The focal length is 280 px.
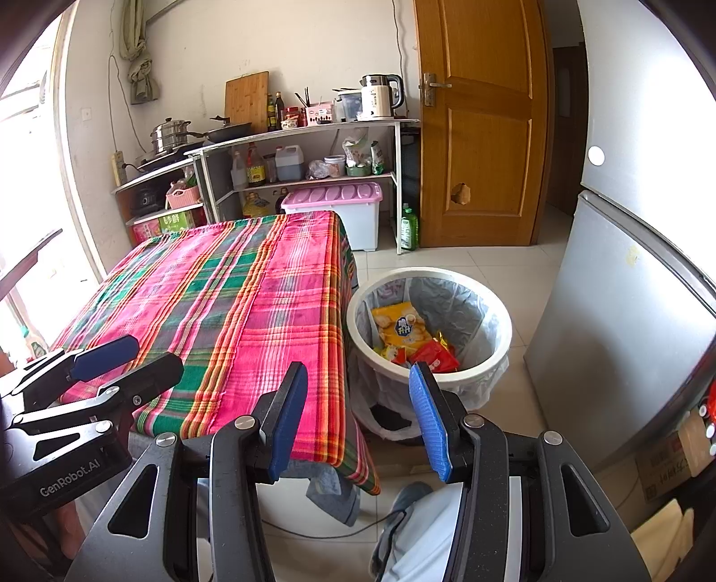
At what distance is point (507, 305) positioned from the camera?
1112 mm

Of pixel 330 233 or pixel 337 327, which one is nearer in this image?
pixel 337 327

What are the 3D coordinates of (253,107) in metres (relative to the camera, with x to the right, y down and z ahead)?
(-0.632, -1.186, 1.290)

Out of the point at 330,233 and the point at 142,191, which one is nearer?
the point at 330,233

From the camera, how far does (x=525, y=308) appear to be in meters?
1.087

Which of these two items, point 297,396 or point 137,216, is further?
point 137,216

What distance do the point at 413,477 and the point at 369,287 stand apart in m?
0.506

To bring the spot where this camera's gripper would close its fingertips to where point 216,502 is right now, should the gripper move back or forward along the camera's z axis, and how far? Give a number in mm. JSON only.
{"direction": "back", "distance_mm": 86}

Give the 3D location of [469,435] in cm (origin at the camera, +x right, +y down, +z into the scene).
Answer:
(3.4, 4.0, 7.0)

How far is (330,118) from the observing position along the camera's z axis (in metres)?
1.198

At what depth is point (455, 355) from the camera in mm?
501

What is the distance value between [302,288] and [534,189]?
1.613 m

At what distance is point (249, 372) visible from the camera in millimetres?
265

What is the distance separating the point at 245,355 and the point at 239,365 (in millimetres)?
15

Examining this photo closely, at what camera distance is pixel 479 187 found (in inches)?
52.22

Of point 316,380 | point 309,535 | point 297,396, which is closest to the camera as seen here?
point 297,396

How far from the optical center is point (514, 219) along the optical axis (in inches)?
56.24

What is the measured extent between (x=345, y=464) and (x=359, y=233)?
1356mm

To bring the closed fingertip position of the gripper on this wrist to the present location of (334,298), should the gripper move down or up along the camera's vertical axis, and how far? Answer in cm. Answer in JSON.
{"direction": "up", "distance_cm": 4.0}

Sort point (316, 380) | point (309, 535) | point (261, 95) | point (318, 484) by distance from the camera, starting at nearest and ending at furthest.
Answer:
1. point (318, 484)
2. point (316, 380)
3. point (309, 535)
4. point (261, 95)

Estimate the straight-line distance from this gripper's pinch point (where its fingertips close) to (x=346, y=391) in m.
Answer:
0.160

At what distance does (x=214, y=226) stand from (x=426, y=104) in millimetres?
1127

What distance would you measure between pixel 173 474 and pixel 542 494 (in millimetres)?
96

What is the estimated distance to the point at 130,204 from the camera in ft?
4.188

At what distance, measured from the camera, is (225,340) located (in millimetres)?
304

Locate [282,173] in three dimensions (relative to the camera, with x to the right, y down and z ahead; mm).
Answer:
(-447, -772, 1492)

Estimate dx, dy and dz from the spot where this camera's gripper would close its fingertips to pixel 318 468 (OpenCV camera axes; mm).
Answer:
(-32, 103, 68)
